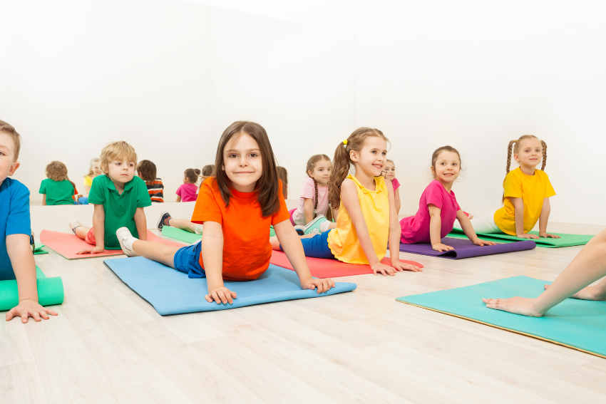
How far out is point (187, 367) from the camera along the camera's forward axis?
1.08 meters

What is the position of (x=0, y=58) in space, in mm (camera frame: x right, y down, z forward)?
(-3190, -1511, 4719)

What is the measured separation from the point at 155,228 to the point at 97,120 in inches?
55.4

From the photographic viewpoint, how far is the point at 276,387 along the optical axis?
3.17 ft

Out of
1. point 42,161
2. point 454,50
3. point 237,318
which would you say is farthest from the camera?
point 454,50

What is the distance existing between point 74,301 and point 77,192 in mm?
3585

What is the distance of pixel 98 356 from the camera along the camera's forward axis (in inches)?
45.3

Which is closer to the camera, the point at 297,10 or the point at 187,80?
the point at 187,80

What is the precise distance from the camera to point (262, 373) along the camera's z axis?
1.04 meters

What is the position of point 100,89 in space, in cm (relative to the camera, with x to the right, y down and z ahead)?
(-231, -128, 511)

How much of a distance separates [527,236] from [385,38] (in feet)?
13.3

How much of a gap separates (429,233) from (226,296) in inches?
82.3

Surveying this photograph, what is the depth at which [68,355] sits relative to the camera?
1155 mm

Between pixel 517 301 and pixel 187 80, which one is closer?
pixel 517 301

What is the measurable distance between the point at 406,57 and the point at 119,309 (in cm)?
586

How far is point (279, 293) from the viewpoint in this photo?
1707 mm

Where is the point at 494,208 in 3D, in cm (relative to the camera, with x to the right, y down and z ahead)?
(241, 8, 564)

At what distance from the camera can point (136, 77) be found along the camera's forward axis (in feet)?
17.3

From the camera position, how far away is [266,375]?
3.37ft

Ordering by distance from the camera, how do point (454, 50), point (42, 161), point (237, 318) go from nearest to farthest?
point (237, 318) < point (42, 161) < point (454, 50)

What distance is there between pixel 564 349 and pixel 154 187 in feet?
15.8

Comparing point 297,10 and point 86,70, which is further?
point 297,10

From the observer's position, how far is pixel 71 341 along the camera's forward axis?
127cm
